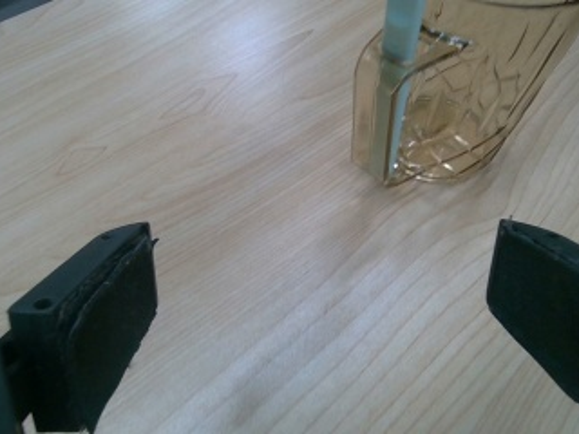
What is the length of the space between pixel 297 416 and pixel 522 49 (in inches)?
6.40

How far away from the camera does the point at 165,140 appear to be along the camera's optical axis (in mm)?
239

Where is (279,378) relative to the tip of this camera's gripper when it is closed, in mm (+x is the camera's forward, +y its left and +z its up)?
(51, 11, -60)

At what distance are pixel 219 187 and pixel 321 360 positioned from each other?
107 millimetres

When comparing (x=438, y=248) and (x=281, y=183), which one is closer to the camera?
(x=438, y=248)

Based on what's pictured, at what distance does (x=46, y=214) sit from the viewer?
0.21 meters

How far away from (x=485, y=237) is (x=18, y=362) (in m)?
0.20

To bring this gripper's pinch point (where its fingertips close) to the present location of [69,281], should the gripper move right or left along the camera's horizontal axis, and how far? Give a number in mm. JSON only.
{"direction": "left", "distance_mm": 46}

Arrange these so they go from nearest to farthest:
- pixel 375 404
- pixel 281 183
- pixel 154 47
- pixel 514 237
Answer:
pixel 514 237 < pixel 375 404 < pixel 281 183 < pixel 154 47

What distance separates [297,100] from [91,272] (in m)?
0.21

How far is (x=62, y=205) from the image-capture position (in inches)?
8.47

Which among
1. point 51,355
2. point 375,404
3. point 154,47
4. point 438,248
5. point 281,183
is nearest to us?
point 51,355

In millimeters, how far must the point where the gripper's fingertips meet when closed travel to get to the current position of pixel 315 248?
84

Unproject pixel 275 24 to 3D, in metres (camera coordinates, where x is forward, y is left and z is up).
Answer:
(0.299, 0.011, 0.147)

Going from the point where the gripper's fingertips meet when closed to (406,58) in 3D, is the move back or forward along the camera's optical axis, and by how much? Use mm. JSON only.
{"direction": "forward", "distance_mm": 24}

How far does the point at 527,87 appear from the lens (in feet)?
0.53

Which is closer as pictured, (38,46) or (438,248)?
(438,248)

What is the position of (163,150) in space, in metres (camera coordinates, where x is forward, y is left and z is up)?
(0.234, 0.076, 0.040)

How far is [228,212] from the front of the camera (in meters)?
0.21

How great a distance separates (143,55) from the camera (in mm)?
284

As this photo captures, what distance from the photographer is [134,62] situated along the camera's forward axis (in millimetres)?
280

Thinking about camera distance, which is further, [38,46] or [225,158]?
[38,46]

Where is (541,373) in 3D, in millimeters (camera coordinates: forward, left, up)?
(163, -104, -64)

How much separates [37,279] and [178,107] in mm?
131

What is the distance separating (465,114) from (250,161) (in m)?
0.12

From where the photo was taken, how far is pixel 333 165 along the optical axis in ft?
0.74

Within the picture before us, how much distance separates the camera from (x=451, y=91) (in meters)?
0.16
